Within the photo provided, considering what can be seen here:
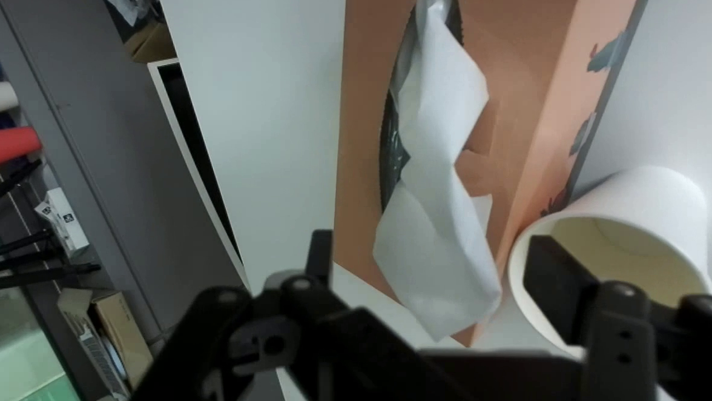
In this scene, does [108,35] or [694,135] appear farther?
[108,35]

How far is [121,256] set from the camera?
1.13 m

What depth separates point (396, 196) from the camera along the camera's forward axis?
0.22 metres

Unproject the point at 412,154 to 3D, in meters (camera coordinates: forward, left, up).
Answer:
(0.195, -0.024, 0.020)

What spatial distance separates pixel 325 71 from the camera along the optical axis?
0.43m

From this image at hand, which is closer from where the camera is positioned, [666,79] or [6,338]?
[666,79]

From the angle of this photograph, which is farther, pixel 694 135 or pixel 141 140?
pixel 141 140

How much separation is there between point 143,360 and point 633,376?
127.8 cm

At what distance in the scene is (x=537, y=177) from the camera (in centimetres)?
22.5

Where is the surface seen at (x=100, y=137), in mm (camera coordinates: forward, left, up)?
(1124, 651, 161)

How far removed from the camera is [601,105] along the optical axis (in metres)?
0.29

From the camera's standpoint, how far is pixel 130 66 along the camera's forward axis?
1.18 metres

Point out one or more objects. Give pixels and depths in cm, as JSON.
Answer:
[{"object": "paper cup", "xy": [657, 196], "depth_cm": 23.0}, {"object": "standing tissue", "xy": [441, 148], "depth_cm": 17.8}, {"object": "tissue box", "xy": [523, 75], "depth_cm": 18.8}]

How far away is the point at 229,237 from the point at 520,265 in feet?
3.70

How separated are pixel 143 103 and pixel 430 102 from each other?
119.8 centimetres

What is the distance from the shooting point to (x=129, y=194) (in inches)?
45.36

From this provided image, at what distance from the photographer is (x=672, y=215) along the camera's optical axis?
214 millimetres

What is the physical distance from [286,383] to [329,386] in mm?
773
